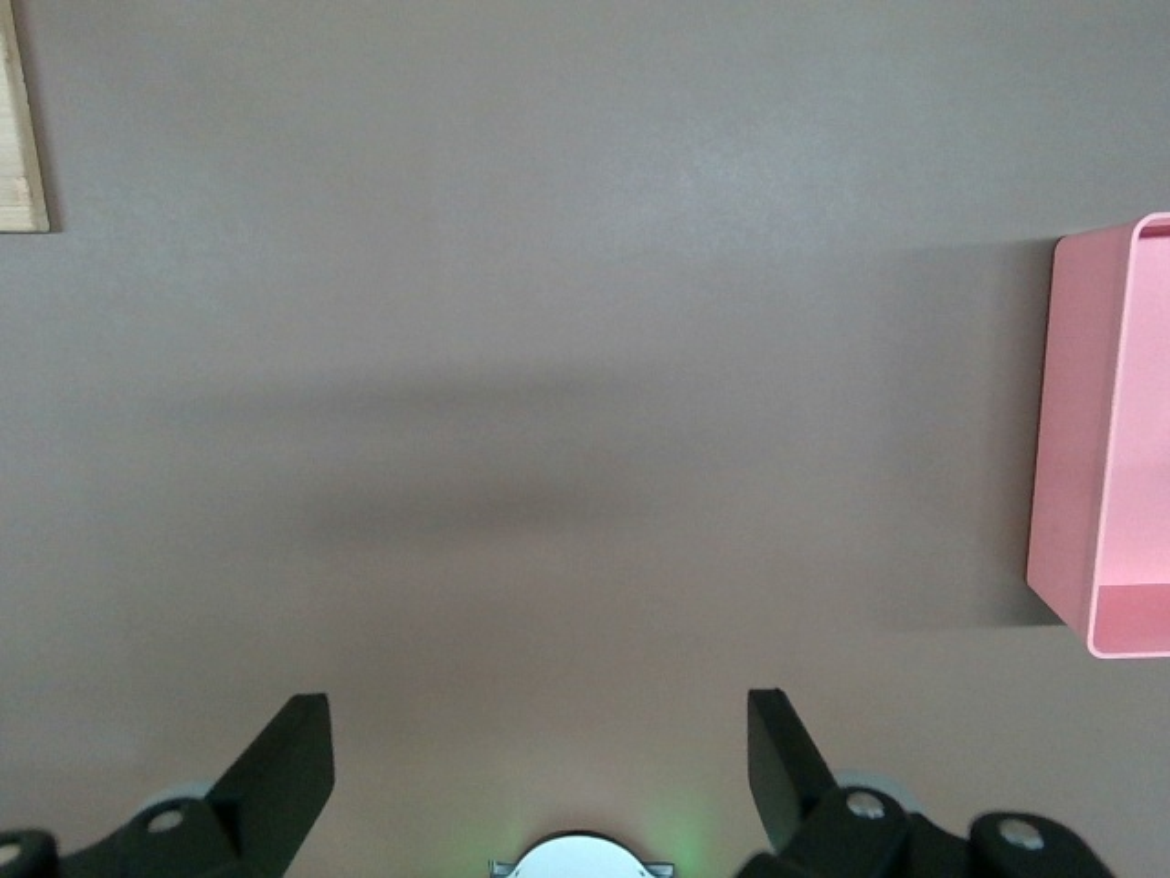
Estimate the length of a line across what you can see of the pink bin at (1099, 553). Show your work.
Real span ≈ 31.4 cm
Edges: (1098, 231), (1098, 655)
Span in pixels = 655 - 231 = 424 px
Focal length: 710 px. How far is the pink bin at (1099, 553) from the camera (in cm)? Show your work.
Depth = focal length × real span / span in pixels = 710 × 31.4 / 424 = 52.6 cm
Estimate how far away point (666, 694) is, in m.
0.659
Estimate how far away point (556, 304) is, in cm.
58.2
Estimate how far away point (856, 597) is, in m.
0.631
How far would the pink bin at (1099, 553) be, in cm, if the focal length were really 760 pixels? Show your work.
Depth = focal length × real span / span in pixels = 760 × 31.4 / 424 = 56.3 cm
